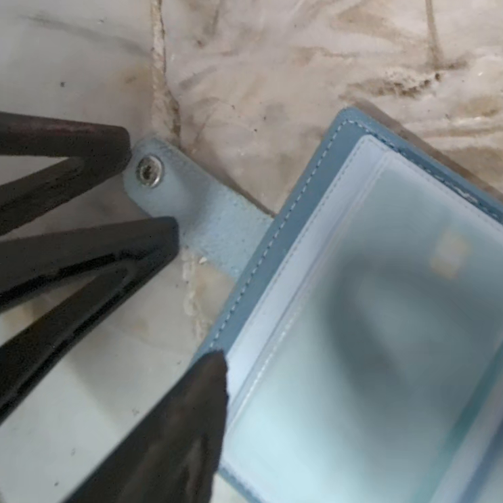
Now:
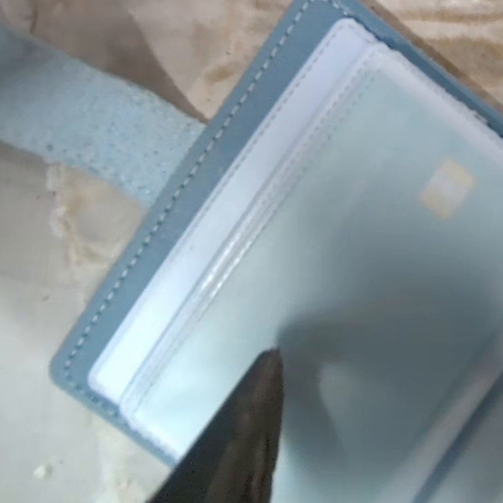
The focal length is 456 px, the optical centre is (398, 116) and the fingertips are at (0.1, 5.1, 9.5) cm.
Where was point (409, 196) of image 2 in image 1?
[422, 263]
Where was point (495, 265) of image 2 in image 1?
[493, 314]
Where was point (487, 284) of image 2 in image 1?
[488, 329]
